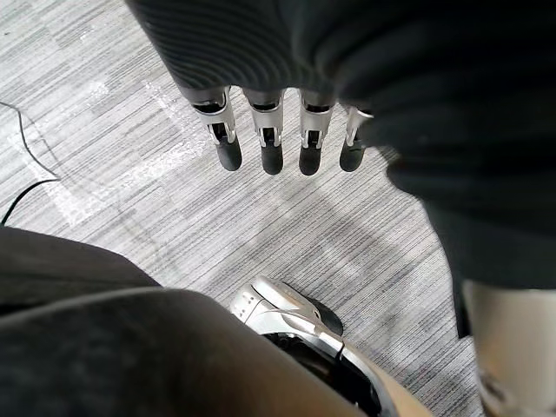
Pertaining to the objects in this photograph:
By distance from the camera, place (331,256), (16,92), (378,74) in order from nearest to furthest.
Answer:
(378,74) → (331,256) → (16,92)

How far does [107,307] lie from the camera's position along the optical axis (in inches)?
2.62

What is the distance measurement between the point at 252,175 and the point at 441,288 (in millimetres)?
519

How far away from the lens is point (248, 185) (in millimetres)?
639

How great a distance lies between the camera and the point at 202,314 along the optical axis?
0.266ft

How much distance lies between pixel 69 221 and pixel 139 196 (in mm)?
167

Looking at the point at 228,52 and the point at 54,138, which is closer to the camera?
the point at 228,52

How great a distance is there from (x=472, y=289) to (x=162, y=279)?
25.32 inches

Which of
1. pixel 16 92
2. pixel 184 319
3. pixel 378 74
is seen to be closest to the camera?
pixel 378 74

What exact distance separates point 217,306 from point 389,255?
59.7 cm

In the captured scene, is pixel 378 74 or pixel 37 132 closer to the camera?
pixel 378 74

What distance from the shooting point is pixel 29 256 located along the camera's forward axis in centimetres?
7.8

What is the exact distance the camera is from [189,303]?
0.269 ft

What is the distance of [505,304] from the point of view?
54 mm

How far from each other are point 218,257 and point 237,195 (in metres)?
0.154

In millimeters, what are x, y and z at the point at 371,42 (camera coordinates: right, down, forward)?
(15, -30, 46)

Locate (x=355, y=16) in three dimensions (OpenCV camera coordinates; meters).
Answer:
(0.011, -0.033, 0.044)

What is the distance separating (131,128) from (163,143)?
3.68 inches

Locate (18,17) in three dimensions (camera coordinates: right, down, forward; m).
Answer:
(-0.764, -0.568, 0.722)

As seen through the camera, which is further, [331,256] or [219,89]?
[331,256]

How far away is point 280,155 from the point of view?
0.637ft

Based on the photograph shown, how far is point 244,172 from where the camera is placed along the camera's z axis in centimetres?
64.4

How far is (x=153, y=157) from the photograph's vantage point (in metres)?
0.647
